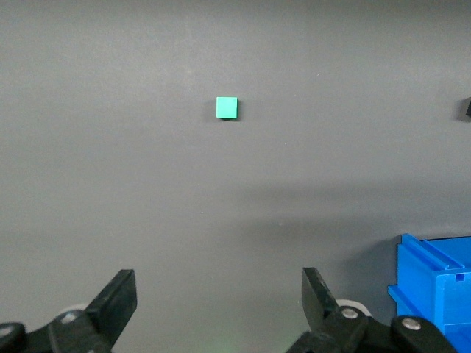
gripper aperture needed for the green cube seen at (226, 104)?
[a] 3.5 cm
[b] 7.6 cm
[a]
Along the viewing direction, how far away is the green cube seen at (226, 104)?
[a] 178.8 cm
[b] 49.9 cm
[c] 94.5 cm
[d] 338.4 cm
[b]
